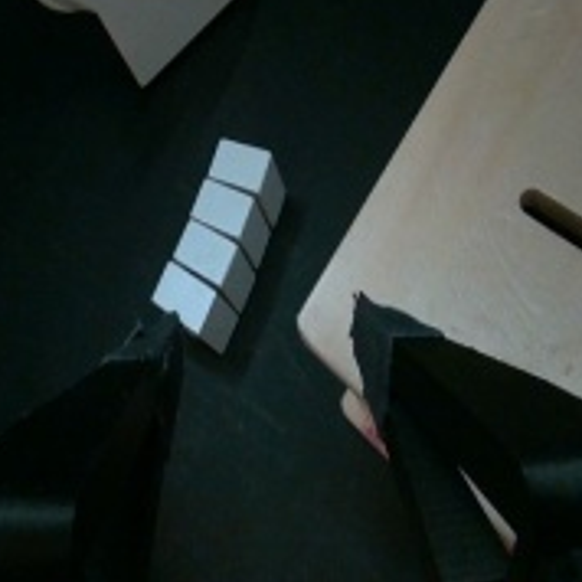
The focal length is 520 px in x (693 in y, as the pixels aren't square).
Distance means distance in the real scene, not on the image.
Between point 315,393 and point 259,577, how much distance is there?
0.247 ft

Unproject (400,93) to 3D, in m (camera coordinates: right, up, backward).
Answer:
(0.066, 0.090, -0.314)

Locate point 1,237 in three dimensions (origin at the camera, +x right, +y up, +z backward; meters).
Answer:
(-0.238, 0.033, -0.401)

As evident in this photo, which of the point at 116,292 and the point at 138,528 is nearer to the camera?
the point at 138,528

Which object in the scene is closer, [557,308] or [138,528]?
[138,528]

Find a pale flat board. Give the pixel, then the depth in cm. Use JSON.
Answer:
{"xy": [524, 165], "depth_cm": 18.7}

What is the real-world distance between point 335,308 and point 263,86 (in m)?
0.196

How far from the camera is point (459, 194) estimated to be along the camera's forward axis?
19.1 cm

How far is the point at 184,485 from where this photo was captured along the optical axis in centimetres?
28.8

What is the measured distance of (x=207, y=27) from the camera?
15.08 inches

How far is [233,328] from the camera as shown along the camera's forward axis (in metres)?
0.303

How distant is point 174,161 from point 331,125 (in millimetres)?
114

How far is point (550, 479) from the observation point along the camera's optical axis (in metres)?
0.065

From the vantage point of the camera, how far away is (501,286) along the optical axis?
178 mm

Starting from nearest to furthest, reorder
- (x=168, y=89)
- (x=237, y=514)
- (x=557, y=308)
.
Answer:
(x=557, y=308) → (x=237, y=514) → (x=168, y=89)

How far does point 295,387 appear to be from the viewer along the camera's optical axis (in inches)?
11.20

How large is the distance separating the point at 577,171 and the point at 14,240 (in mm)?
384

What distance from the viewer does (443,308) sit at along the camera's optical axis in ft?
0.595
